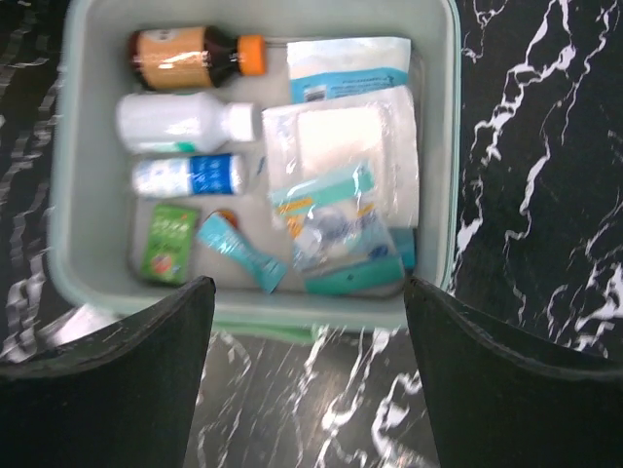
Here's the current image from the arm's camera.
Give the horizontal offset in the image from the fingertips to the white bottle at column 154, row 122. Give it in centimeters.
About 11.7 cm left.
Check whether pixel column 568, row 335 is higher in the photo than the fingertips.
No.
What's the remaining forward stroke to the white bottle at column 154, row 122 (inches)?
Estimated 6.5 in.
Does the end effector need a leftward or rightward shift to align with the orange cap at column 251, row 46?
Pretty sure it's left.
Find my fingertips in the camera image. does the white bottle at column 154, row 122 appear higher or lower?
In the camera image, the white bottle at column 154, row 122 appears higher than the fingertips.
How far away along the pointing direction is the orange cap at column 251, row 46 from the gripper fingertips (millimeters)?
Looks like 208 mm.
